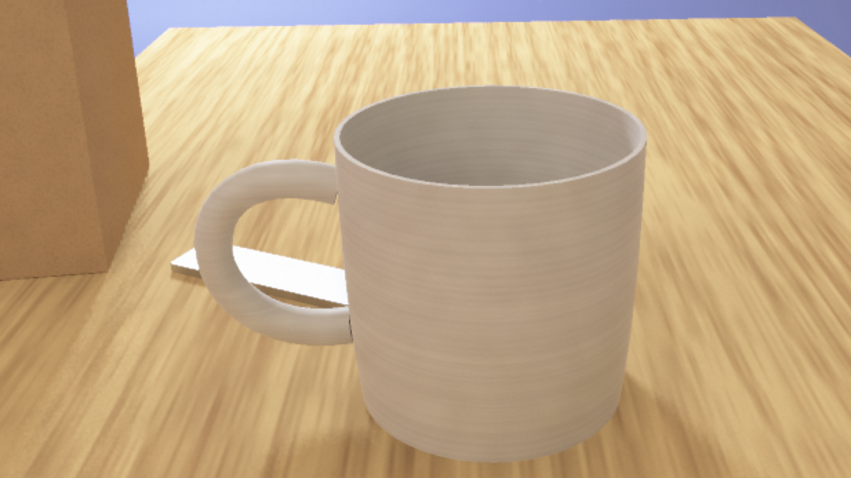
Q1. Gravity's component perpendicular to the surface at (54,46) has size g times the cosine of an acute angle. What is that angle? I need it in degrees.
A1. 90

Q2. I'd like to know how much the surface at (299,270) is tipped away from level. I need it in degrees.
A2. 0

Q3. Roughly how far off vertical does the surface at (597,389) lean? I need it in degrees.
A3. 5

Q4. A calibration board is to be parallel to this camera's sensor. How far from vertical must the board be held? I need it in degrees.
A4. 25

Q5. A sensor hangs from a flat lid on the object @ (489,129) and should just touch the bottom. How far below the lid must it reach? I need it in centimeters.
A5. 6.5

